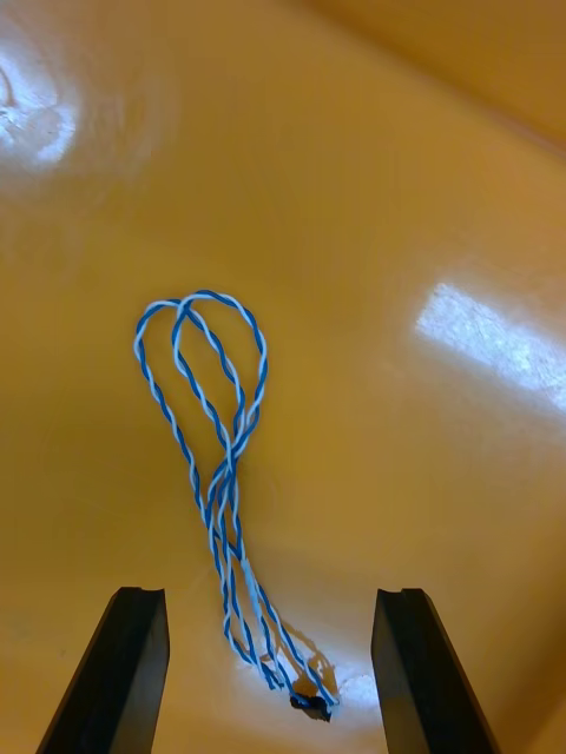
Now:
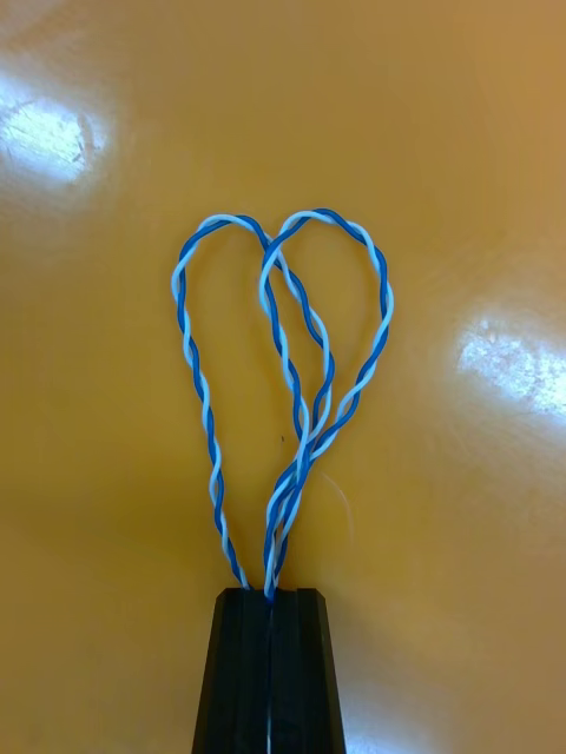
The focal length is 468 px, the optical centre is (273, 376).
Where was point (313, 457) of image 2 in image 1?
[236, 456]
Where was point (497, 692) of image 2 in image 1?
[371, 604]
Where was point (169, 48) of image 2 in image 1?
[121, 181]
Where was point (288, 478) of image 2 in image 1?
[222, 470]
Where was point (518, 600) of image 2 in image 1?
[383, 544]
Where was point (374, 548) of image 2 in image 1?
[283, 514]
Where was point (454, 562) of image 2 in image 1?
[338, 521]
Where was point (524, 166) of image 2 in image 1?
[374, 256]
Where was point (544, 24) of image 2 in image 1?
[382, 161]
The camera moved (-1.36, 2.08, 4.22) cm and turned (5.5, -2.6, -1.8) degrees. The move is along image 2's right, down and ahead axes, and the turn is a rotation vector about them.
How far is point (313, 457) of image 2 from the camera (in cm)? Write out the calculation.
Same point in image 1: (236, 456)
Lens distortion: small
Corrected for the turn = (236, 456) rotated by (-5.5, 2.6, 1.8) degrees = (254, 502)
Shift in x = 254 - 313 = -59 px
Pixels from centre = 254 - 273 = -19 px
Depth = (focal length * move right - pixels from centre * move ahead) / shift = (468 * (-1.36) - (-19) * 4.22) / (-59) = (-636.48 - (-80.18)) / (-59) = -556.3 / (-59) = 9.4 cm
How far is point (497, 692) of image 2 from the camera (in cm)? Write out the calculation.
Same point in image 1: (371, 604)
Lens distortion: small
Corrected for the turn = (371, 604) rotated by (-5.5, 2.6, 1.8) degrees = (391, 669)
Shift in x = 391 - 497 = -106 px
Pixels from centre = 391 - 273 = 118 px
Depth = (focal length * move right - pixels from centre * move ahead) / shift = (468 * (-1.36) - 118 * 4.22) / (-106) = (-636.48 - 497.96) / (-106) = -1134.44 / (-106) = 10.7 cm
